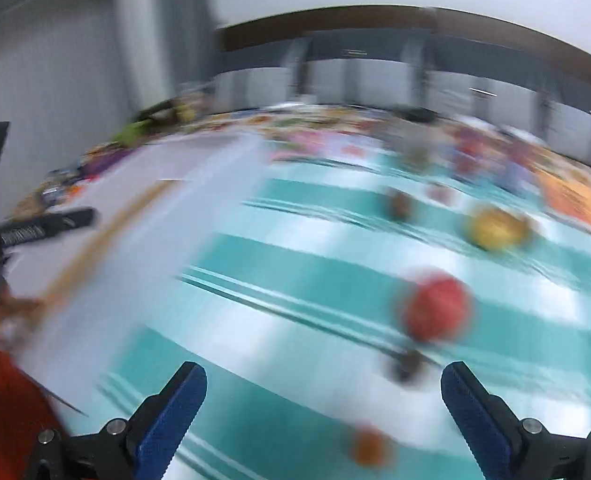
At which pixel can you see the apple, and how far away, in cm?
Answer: x=438, y=309, 22 centimetres
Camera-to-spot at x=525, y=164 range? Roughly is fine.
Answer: 39 centimetres
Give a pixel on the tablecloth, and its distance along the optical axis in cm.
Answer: x=271, y=288, 33 centimetres
